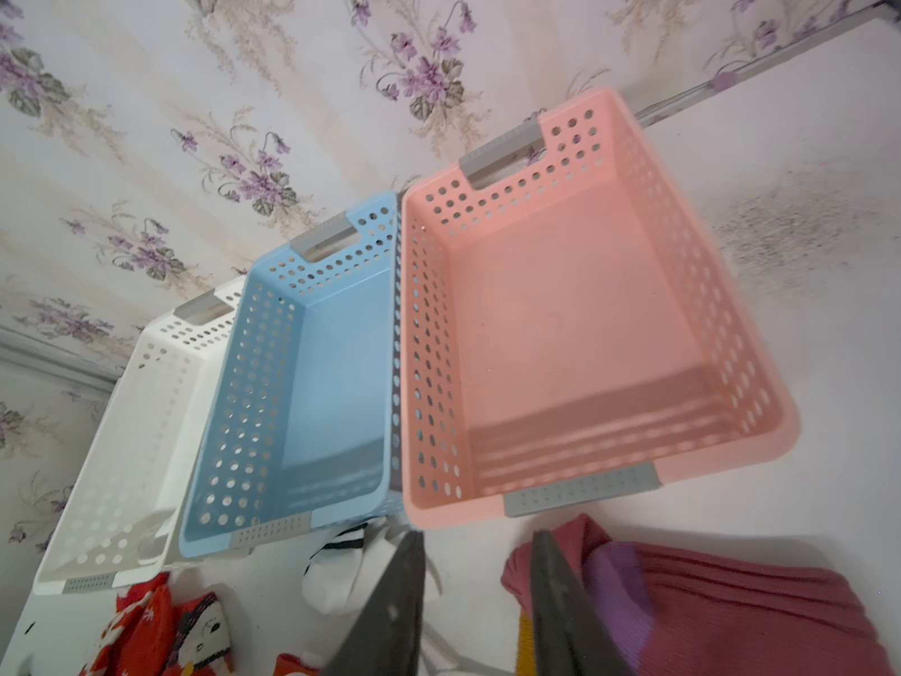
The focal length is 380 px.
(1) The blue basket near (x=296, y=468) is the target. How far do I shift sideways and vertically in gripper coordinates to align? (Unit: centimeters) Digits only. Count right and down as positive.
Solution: (-18.4, 20.4)
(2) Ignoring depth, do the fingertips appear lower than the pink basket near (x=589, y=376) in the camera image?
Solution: yes
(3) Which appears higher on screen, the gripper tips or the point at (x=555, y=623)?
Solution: the gripper tips
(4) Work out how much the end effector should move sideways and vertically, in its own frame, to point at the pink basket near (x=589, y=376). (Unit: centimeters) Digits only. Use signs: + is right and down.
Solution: (9.1, 7.2)
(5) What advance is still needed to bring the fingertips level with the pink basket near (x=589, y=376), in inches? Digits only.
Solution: 7.6
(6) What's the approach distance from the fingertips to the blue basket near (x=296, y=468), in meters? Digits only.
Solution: 0.232
